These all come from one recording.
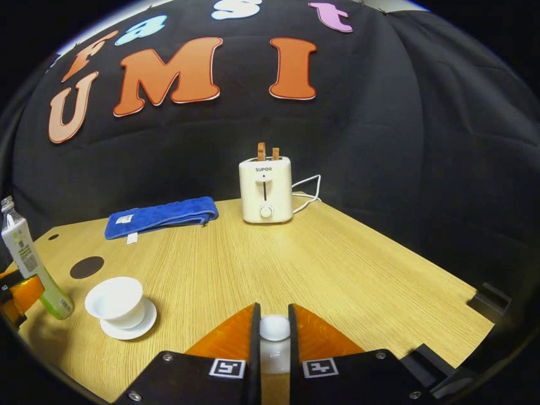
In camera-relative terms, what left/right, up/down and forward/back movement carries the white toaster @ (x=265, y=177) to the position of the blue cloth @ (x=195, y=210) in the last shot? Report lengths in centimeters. 20.1 left, 8.2 down, 9.1 forward
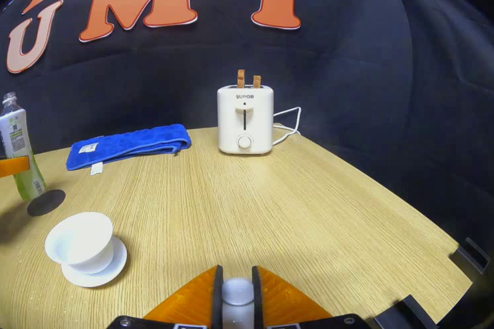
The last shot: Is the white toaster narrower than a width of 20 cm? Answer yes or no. Yes.
